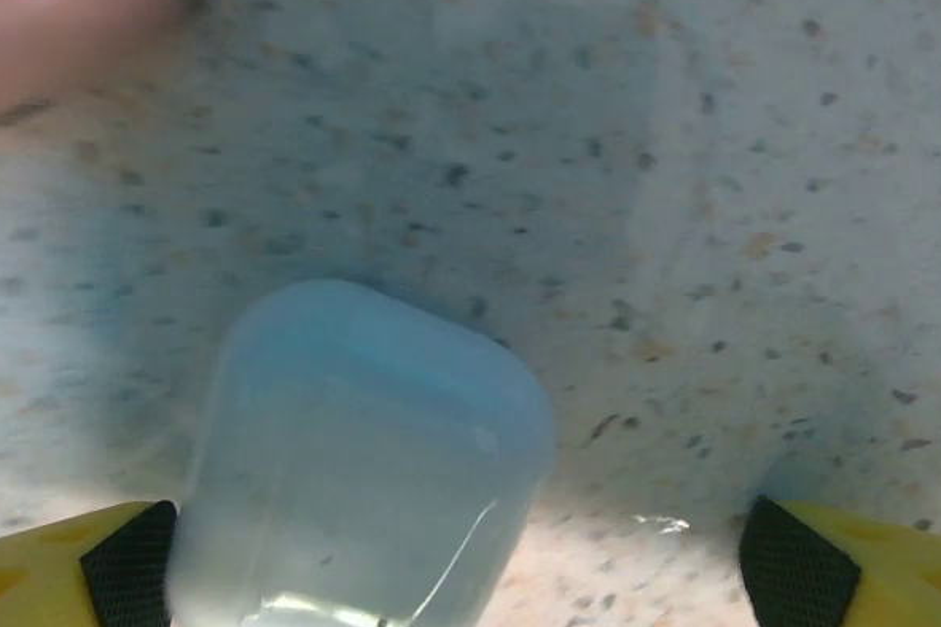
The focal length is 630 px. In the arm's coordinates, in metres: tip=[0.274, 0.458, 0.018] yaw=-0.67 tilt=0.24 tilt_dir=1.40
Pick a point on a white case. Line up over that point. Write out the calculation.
White case: pixel (359, 479)
Where the gripper would land: (462, 533)
Offset right in the image ≈ -0.011 m
Offset up in the image ≈ 0.016 m
Image right, in the arm's axes = (cos(yaw), sin(yaw)) = (cos(-0.67), sin(-0.67)) = (0.784, -0.621)
Image up, in the arm's axes = (-sin(yaw), cos(yaw)) = (0.621, 0.784)
Move = offset right · image right + offset up · image up = -0.011 · (0.784, -0.621) + 0.016 · (0.621, 0.784) = (0.001, 0.019) m
New position = tip + move = (0.274, 0.458) + (0.001, 0.019) = (0.275, 0.477) m
Length of the move = √(0.001² + 0.019²) = 0.019 m
Lined up already (within 0.02 m)? 0.019 < 0.02, so yes
